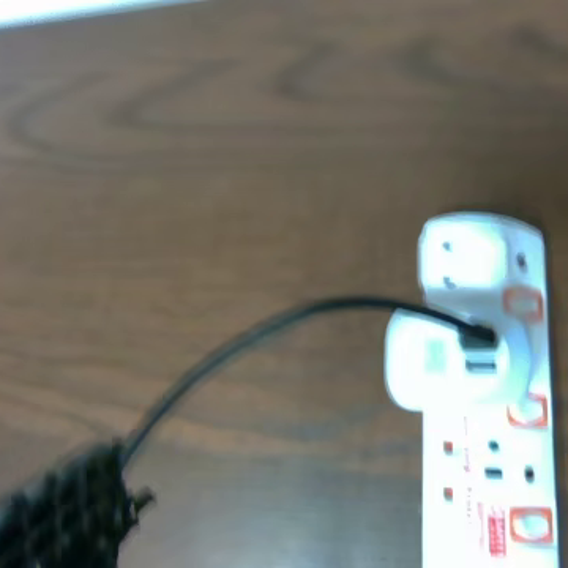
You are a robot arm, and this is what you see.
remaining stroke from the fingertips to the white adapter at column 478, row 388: 12 centimetres.
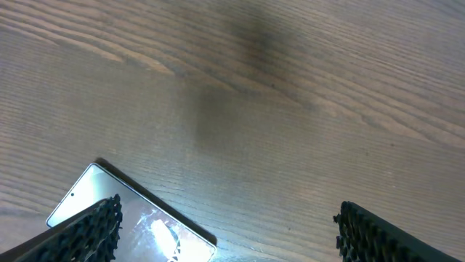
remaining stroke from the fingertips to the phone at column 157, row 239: 10 centimetres.
